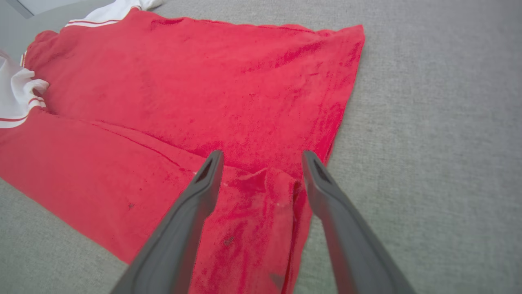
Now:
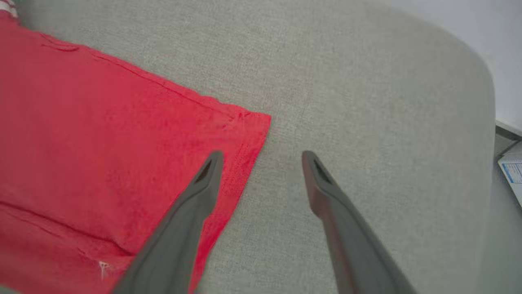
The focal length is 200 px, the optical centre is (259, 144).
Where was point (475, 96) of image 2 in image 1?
out of view
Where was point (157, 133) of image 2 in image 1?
[240, 93]
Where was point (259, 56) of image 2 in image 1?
[329, 18]
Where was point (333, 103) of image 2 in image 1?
[429, 35]
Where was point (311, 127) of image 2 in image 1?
[414, 59]
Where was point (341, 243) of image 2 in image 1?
on the gripper
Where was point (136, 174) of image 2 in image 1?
[222, 135]
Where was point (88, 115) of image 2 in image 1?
[172, 92]
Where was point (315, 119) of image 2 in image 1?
[416, 52]
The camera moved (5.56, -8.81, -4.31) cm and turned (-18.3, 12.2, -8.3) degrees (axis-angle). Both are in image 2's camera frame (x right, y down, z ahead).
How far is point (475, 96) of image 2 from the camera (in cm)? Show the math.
In image 1: out of view, so can't triangulate
Depth by eye ≈ 24.1 cm
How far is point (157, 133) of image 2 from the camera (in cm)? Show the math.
In image 1: (240, 93)
Lens distortion: small
With the camera's turn undone = (240, 93) rotated by (18.3, -12.2, 8.3) degrees = (203, 5)
Disparity in y = 5 - 133 = -128 px
Pixels from centre = 5 - 144 = -139 px
Depth = (focal length * move down - pixels from centre * move ahead) / disparity = (200 * (-8.81) - (-139) * (-4.31)) / (-128) = (-1762 - 599.09) / (-128) = -2361.09 / (-128) = 18.4 cm
